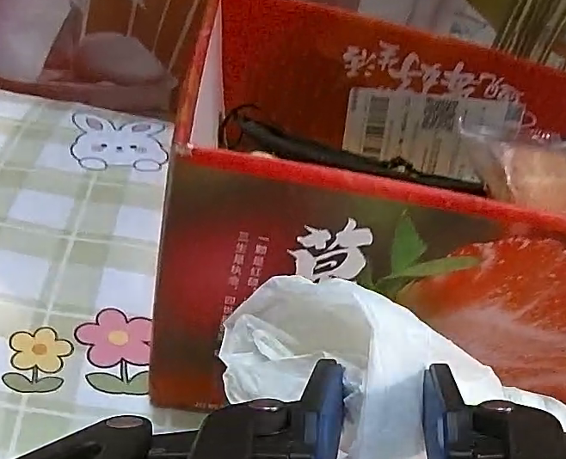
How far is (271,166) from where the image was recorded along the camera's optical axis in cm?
21.0

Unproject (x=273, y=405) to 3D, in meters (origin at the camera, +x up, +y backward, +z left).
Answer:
(-0.031, -0.108, 0.002)

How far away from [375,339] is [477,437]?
0.05 metres

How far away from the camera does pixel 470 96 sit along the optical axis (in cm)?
43.6

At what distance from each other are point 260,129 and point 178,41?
25.5 centimetres

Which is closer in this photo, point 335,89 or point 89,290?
point 89,290

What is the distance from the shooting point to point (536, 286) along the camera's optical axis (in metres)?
0.24

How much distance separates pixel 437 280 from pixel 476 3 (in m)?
0.43

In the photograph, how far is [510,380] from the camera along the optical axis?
10.83 inches

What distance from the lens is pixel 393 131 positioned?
0.45 meters

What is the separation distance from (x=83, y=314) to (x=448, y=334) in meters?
0.18

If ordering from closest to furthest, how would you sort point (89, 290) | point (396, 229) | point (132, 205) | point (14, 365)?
point (396, 229)
point (14, 365)
point (89, 290)
point (132, 205)

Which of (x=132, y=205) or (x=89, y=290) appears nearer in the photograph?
(x=89, y=290)

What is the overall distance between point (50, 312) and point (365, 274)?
169 millimetres

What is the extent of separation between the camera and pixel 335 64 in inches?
16.59

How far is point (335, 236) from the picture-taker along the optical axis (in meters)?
0.22

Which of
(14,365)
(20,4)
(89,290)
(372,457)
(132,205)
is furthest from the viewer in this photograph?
(20,4)

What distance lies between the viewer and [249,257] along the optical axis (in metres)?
0.23

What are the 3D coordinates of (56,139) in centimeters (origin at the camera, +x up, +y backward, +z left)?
(6.5, -44.7, 16.9)

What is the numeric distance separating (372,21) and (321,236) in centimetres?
23.6

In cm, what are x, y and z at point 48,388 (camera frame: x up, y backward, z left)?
(-7.2, -27.0, 10.8)

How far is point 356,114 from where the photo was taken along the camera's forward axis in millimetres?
442

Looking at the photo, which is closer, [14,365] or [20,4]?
[14,365]
